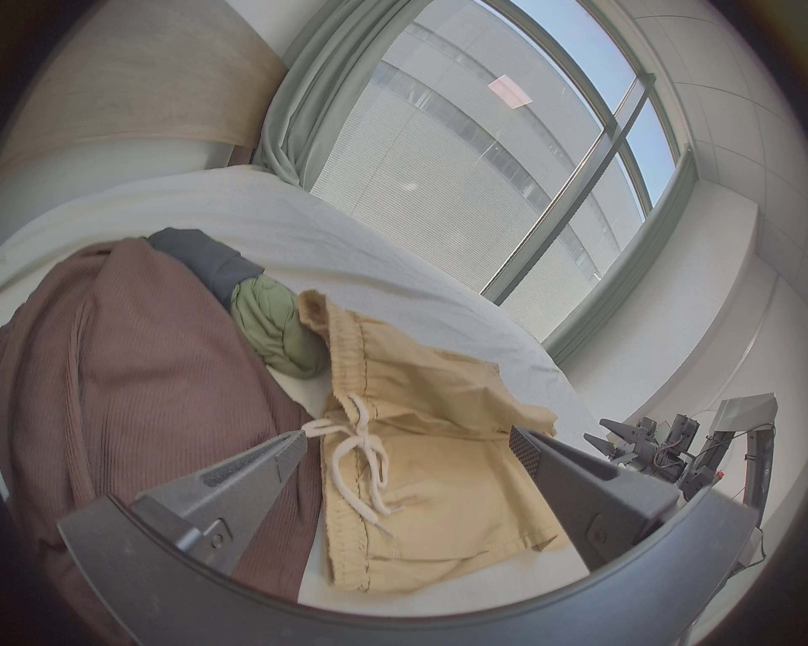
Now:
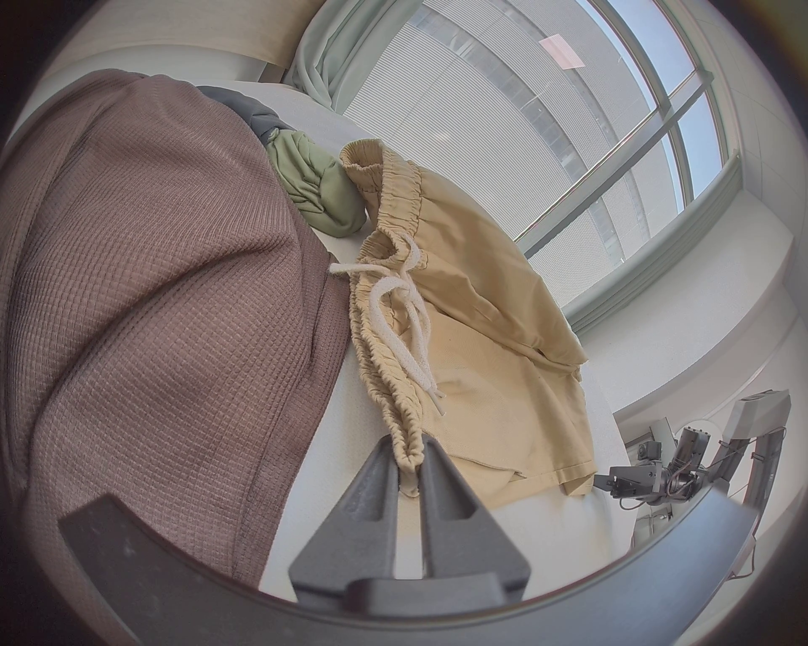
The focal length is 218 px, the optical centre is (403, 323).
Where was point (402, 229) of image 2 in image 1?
[353, 391]
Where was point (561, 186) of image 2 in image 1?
[528, 221]
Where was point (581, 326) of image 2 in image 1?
[570, 349]
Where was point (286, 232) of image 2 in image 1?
[262, 423]
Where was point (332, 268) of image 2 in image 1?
[303, 432]
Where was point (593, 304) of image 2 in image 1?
[578, 325]
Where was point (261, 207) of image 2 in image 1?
[240, 405]
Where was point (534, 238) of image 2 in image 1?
[510, 275]
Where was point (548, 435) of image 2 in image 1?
[511, 509]
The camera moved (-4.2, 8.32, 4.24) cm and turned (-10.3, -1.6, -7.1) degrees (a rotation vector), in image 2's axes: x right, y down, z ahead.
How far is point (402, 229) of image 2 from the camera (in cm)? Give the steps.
Match in image 1: (353, 391)
Lens distortion: small
With the camera's turn undone = (353, 391) rotated by (10.3, 1.6, 7.1) degrees = (356, 344)
Shift in y = 344 - 229 = 115 px
Pixels from centre = 344 - 323 = 21 px
Depth = (focal length * move down - pixels from centre * move ahead) / shift = (218 * 8.32 - 21 * 4.24) / 115 = (1813.76 - 89.04) / 115 = 1724.72 / 115 = 15.0 cm
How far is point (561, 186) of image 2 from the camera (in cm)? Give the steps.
Match in image 1: (528, 221)
Lens distortion: too large to triangulate
Estimated depth ~ 103.4 cm
